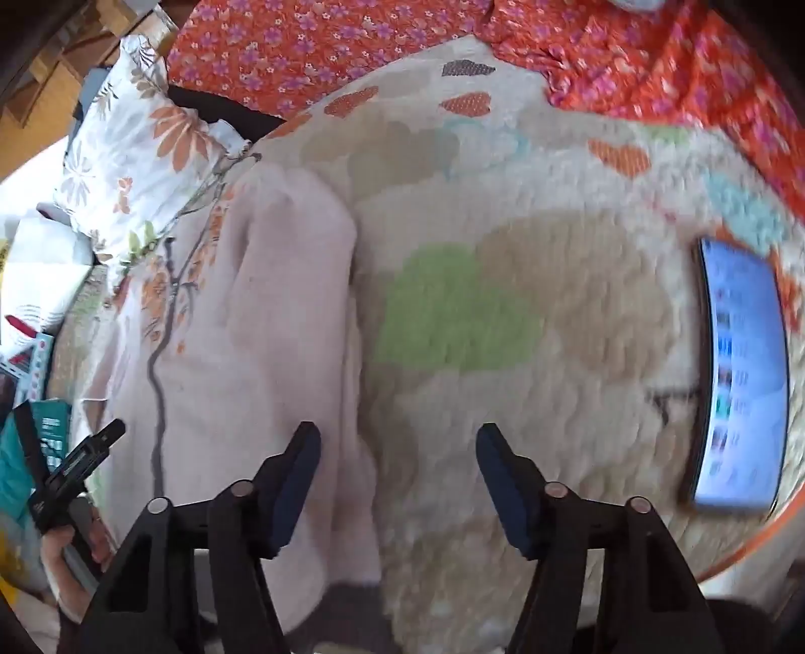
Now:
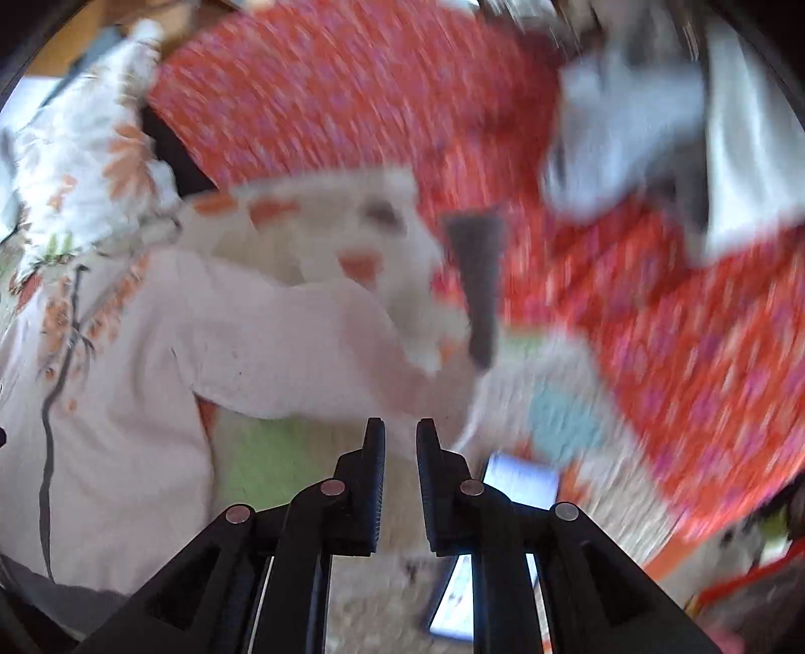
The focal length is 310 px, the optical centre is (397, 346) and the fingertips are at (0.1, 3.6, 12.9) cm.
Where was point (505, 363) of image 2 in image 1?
[662, 155]
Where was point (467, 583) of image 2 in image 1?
[728, 410]
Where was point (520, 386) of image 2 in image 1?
[689, 176]
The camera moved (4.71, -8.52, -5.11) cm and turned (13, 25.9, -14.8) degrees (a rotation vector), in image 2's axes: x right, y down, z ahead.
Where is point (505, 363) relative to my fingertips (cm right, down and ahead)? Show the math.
Same point in image 1: (662, 155)
Lens distortion: too large to triangulate
Depth by eye: about 32.9 cm
Right of the camera: about 11.9 cm
Down from the camera: about 1.9 cm
Offset = (right, down, depth) - fingertips = (11.9, 1.9, 32.9) - (0.1, 3.6, 12.9) = (11.8, -1.7, 20.0) cm
If I closed now, would that point be between the fingertips? no
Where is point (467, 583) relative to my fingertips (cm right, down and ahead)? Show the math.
Same point in image 1: (728, 410)
Lens distortion: too large to triangulate
Depth by eye: about 18.4 cm
Right of the camera: about 5.4 cm
Down from the camera: about 18.5 cm
Offset = (right, down, depth) - fingertips = (5.4, 18.5, 18.4) - (0.1, 3.6, 12.9) = (5.3, 14.9, 5.5) cm
If I closed now, would that point be between the fingertips? no
